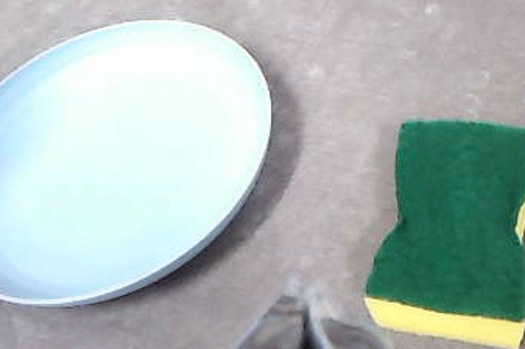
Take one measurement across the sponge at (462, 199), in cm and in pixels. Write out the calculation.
Real span ≈ 9.9 cm
Endpoints: (440, 335), (475, 123)
Span in the image = sqrt((475 - 440)^2 + (335 - 123)^2) = 215 px
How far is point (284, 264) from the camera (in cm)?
36.0
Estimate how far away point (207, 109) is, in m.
0.425
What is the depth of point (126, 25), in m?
0.464
